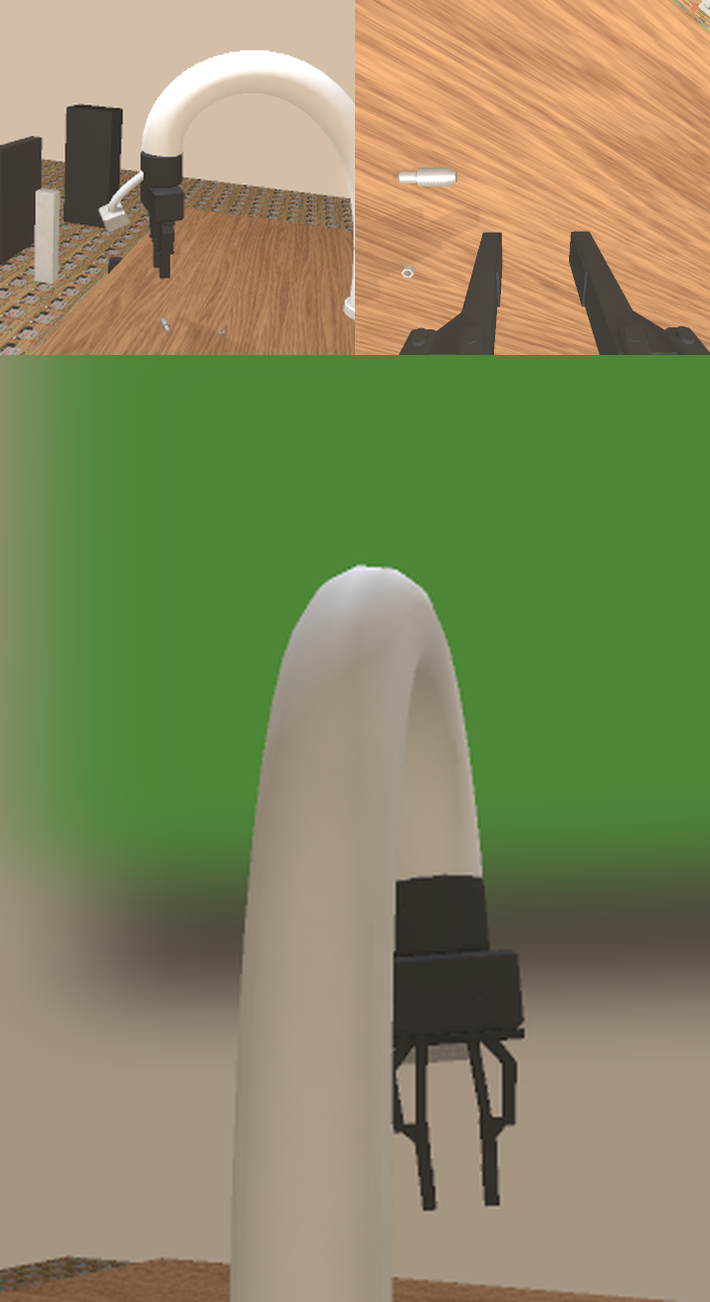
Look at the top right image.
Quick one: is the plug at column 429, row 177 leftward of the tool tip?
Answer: Yes.
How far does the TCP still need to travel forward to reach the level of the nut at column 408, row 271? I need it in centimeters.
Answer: 7.9 cm.
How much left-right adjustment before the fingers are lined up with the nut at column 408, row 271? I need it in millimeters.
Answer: Left: 106 mm.
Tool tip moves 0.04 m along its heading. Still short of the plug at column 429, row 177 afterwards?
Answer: Yes.
